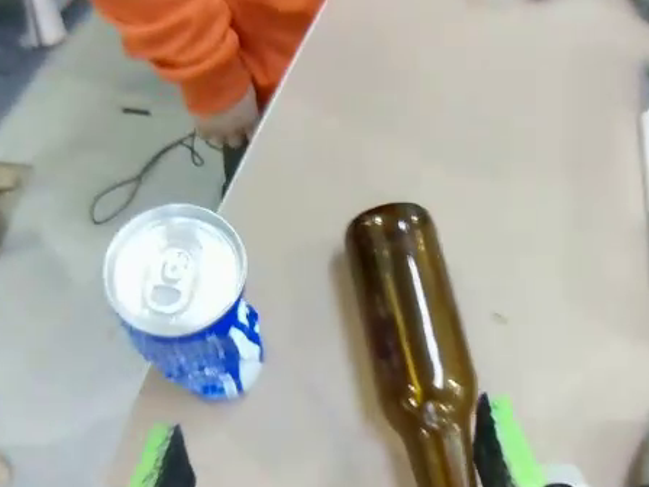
Hey, which is nearer the camera, pixel (299,458) or pixel (577,38)? pixel (299,458)
Estimate how far pixel (319,396) lies from the can at (186,300) in the physical scene. Measure in centimeters. Digits only. 13.7
Compare the depth of the can at (186,300) and pixel (603,484). Which is farther? pixel (603,484)
What's the depth of pixel (203,451) in this frame in centimeters? Digits only. 26.6
Quick check: how far is pixel (603,484) from pixel (268,18) in centimeters? Digits only. 50.7
Estimate how far pixel (438,110) lies from pixel (577,38) in the physical scene. Measure in centimeters. Digits only. 20.4
